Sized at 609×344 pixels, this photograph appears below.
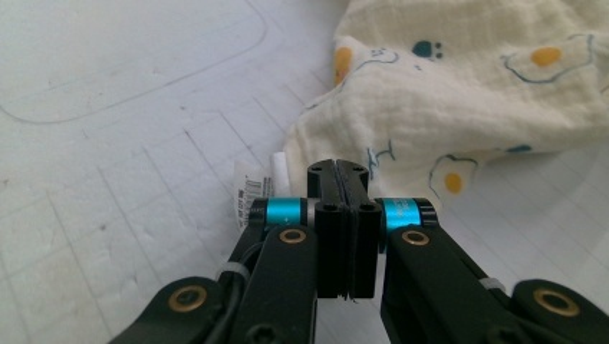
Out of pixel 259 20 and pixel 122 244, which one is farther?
pixel 259 20

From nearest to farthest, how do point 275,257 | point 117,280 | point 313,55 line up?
point 275,257 → point 117,280 → point 313,55

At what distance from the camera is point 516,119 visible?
0.134 metres

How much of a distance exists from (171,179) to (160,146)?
0.019 m

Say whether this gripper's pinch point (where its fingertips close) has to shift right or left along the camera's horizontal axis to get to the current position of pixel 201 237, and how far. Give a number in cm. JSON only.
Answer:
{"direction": "left", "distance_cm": 5.0}

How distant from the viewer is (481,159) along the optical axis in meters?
0.147

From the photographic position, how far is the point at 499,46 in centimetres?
15.2

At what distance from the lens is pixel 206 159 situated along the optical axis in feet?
0.462

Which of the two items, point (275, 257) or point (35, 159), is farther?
point (35, 159)

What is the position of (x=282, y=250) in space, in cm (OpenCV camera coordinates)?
(-0.5, 1.7, 6.7)

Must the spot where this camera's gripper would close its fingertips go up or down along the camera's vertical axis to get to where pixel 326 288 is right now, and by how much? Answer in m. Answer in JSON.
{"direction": "down", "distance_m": 0.023}

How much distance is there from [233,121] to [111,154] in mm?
56

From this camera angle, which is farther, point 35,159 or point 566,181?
point 566,181

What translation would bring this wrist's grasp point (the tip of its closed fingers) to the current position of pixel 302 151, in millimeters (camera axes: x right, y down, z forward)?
(-11, -16, 16)

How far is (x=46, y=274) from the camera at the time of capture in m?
0.109

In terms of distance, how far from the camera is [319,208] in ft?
0.257

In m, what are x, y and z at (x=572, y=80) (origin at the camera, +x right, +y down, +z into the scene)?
(0.119, -0.040, 0.137)

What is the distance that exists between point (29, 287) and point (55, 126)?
7.0 cm

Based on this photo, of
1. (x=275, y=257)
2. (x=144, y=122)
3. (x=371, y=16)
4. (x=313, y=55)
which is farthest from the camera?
(x=313, y=55)

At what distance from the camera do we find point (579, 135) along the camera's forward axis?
0.447 ft

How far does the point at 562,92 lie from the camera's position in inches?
5.42

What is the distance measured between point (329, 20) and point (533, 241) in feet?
0.567

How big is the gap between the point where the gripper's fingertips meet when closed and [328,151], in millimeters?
20

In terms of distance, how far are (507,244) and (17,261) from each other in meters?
0.197

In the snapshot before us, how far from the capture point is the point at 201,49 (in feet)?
0.578

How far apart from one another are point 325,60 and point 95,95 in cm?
12.3

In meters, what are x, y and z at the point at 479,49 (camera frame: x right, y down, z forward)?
(0.087, -0.062, 0.155)
